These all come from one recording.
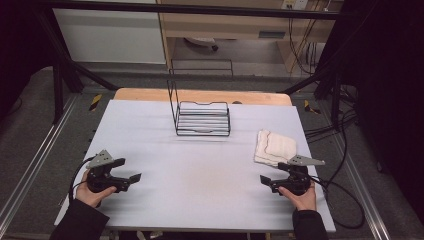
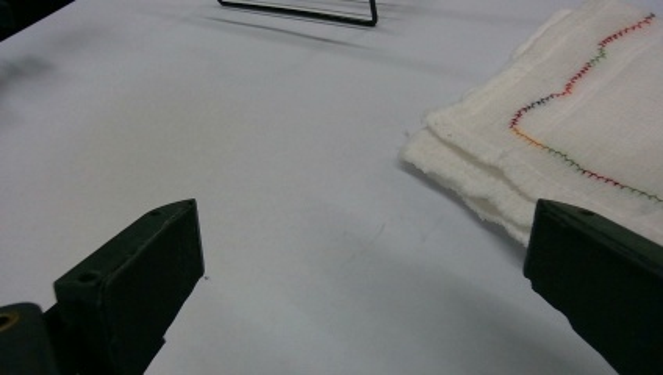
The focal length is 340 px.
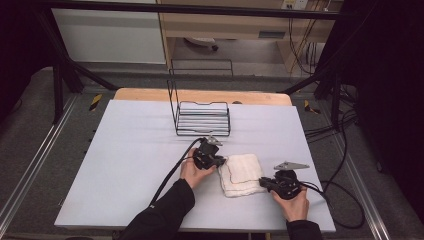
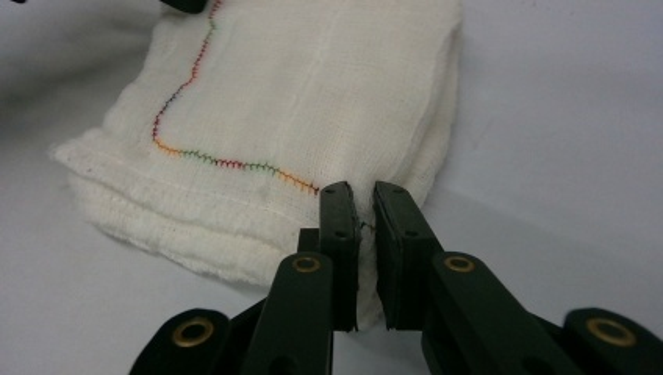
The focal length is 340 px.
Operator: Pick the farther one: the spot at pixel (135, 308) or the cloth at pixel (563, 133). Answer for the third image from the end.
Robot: cloth at pixel (563, 133)
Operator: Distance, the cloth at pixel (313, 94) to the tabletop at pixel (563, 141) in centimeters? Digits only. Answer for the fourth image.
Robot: 8.9
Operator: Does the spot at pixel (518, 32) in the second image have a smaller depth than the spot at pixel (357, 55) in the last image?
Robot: nope
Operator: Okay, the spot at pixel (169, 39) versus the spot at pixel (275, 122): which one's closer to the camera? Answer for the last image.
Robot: spot at pixel (275, 122)
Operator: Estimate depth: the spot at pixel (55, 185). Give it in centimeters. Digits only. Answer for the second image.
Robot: 23.6
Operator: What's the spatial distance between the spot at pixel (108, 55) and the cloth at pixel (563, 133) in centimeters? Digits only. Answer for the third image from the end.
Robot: 41.0
